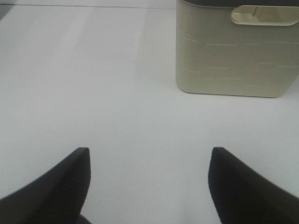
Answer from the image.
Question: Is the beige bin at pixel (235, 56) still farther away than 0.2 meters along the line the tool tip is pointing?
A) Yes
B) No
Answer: A)

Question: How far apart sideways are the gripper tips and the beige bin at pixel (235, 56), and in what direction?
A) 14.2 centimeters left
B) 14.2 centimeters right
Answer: B)

